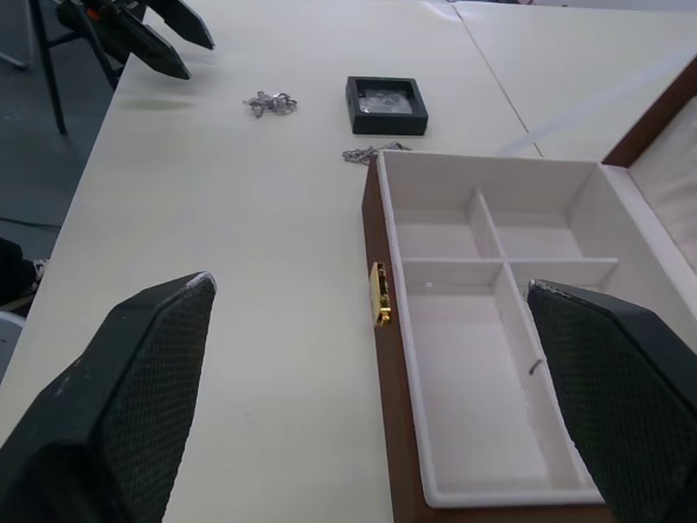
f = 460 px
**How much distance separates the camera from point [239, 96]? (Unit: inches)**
It's 17.2 inches away.

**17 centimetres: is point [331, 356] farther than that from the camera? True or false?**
true

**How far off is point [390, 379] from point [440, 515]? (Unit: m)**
It's about 0.070 metres.

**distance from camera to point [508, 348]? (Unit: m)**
0.284 metres, roughly.

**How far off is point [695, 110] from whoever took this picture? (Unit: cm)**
Roughly 29.2 centimetres.

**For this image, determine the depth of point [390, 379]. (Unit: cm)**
Somewhere near 24.0 centimetres.

